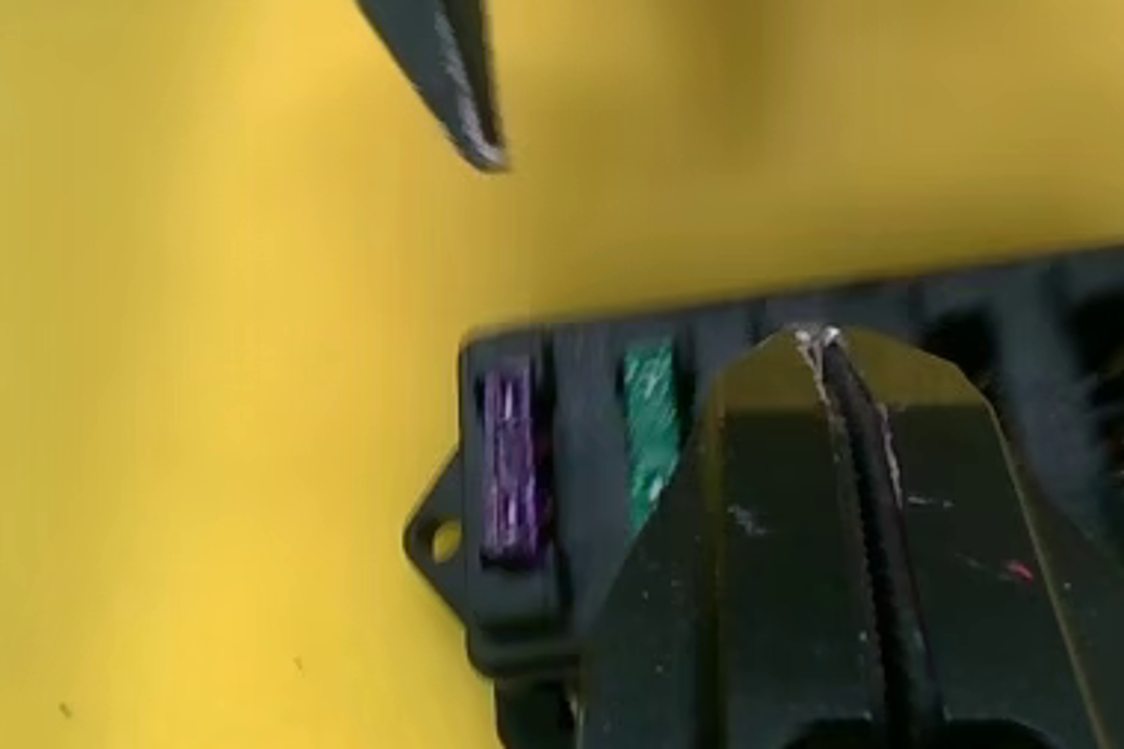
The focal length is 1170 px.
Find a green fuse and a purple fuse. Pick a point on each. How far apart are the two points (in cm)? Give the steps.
Green fuse: pixel (649, 380), depth ≈ 12.2 cm
Purple fuse: pixel (519, 498), depth ≈ 11.6 cm
Difference in the image plane ≈ 1.7 cm
Depth difference = 12.2 - 11.6 = 0.6 cm
Total distance = √(difference in the image plane² + depth difference²) = √(1.7² + 0.6²) = 1.8 cm
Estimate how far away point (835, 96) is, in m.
0.167
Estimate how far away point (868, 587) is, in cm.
6.4
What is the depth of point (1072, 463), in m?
0.117
